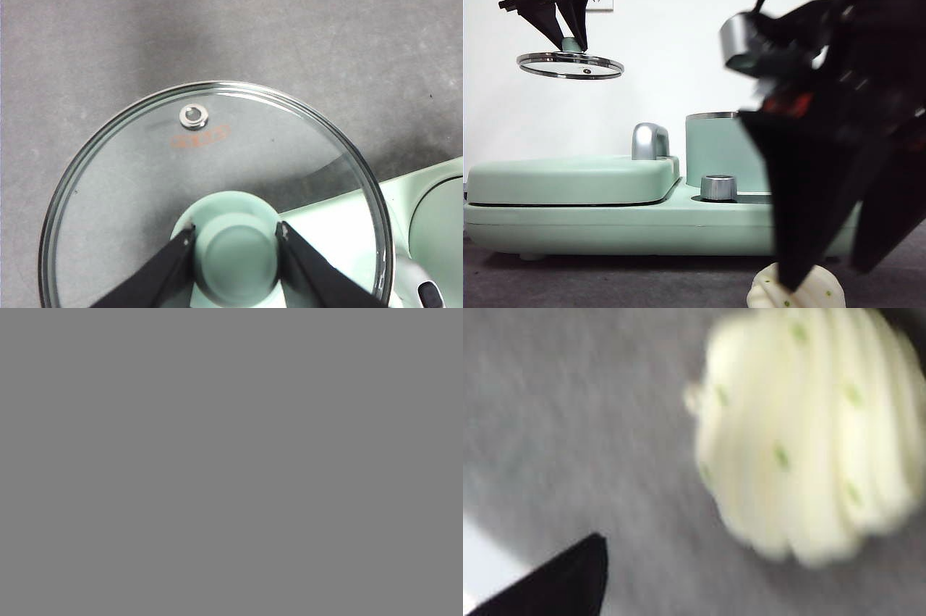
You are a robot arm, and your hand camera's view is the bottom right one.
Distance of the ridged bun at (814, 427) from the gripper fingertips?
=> 3 centimeters
